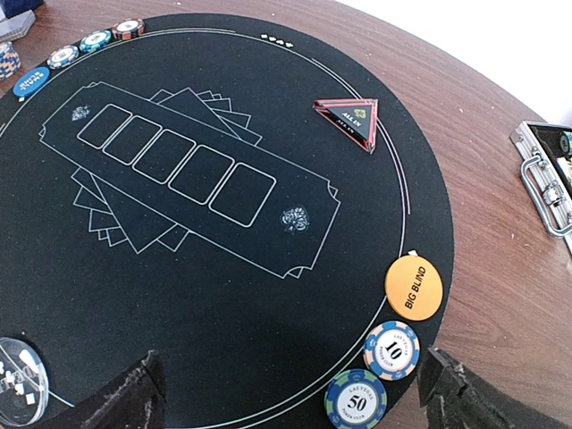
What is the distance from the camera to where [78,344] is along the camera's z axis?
0.146m

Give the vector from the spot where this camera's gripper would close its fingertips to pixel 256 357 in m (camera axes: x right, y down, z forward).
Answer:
(-0.022, 0.032, 0.074)

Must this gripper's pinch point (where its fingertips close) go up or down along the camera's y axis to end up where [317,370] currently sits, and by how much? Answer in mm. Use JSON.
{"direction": "down", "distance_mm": 42}

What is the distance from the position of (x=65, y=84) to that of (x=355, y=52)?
0.340m

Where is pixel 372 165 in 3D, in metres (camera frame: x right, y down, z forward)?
(0.070, -0.039, 0.250)

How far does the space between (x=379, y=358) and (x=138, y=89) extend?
29.9 centimetres

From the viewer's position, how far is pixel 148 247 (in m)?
0.185

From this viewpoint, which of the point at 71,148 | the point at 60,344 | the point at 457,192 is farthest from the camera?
the point at 457,192

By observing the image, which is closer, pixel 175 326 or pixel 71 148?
pixel 175 326

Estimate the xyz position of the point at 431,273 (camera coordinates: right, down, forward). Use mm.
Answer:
(106, 46, 208)

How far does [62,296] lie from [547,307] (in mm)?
418

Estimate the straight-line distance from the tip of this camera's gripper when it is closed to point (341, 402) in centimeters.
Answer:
9.1

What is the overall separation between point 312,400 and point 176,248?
129mm

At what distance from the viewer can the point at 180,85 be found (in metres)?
0.258

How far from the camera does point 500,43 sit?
0.362m

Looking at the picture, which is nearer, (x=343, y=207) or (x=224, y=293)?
(x=224, y=293)

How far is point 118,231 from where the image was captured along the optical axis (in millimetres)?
185

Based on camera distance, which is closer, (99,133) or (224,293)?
(224,293)

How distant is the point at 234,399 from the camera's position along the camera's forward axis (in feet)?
0.498

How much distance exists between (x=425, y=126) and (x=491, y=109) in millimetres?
164

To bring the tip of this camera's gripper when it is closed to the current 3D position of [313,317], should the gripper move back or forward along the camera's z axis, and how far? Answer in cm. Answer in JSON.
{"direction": "forward", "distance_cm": 9.1}

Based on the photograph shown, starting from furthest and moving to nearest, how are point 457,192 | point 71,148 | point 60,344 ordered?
point 457,192
point 71,148
point 60,344

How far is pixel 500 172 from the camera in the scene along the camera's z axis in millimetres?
290

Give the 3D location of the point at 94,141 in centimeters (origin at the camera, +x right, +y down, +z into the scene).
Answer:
(-16.5, -5.9, 21.4)

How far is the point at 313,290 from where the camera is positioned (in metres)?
0.192

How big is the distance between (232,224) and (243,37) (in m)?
0.240

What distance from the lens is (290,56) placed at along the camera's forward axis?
30.5cm
